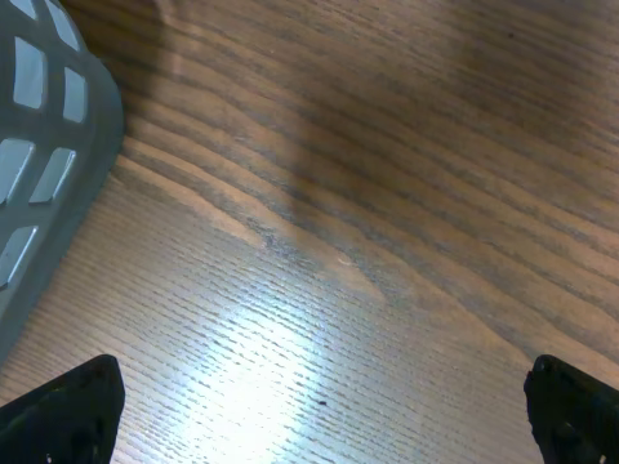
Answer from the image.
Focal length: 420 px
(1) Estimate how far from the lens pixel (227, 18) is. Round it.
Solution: 19 centimetres
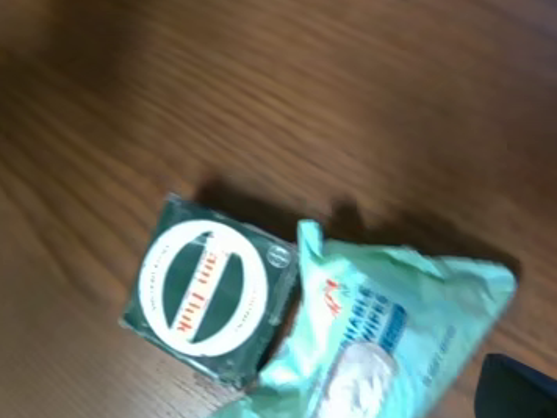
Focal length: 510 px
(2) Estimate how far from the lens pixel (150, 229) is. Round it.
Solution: 24 centimetres
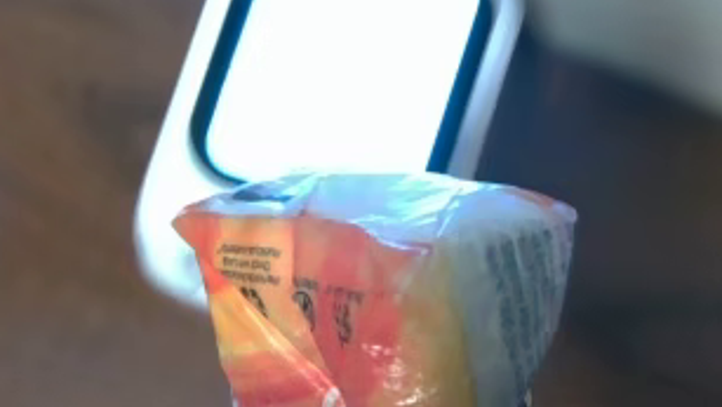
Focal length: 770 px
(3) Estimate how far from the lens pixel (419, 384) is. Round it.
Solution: 8 centimetres
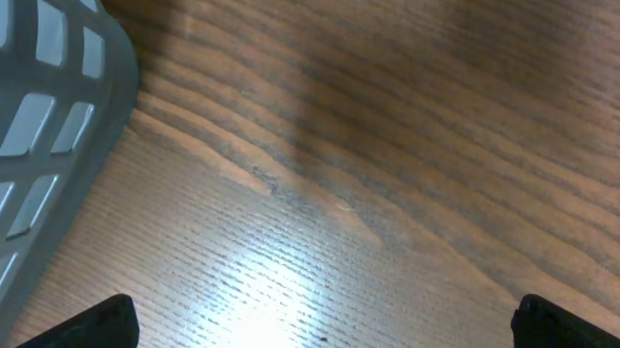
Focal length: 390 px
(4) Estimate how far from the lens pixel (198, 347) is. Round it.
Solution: 20 centimetres
